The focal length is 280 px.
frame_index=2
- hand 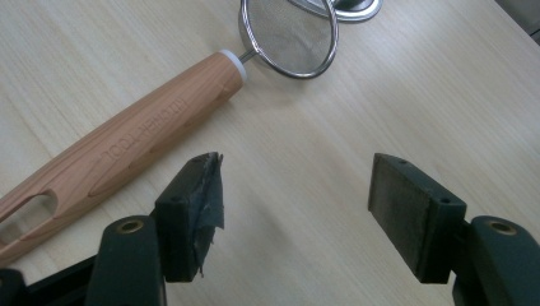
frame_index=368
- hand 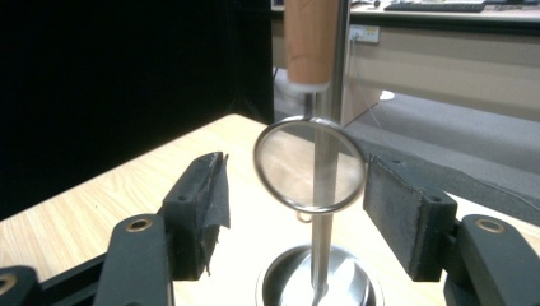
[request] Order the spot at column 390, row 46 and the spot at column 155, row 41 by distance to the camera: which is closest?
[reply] The spot at column 155, row 41.
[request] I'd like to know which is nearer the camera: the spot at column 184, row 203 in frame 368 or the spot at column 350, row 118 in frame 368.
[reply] The spot at column 184, row 203 in frame 368.
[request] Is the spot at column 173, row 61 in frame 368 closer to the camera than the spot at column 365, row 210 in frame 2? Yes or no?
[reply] No.
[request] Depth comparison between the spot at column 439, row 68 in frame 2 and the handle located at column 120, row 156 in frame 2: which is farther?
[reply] The spot at column 439, row 68 in frame 2.
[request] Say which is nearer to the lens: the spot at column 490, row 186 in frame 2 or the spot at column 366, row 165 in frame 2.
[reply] The spot at column 366, row 165 in frame 2.
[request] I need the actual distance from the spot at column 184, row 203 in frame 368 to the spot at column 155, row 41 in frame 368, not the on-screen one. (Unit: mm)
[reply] 1231mm.
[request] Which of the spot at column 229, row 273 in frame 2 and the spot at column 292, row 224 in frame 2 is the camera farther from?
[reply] The spot at column 292, row 224 in frame 2.
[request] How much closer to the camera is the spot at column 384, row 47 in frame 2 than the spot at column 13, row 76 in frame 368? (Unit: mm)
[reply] 554mm.
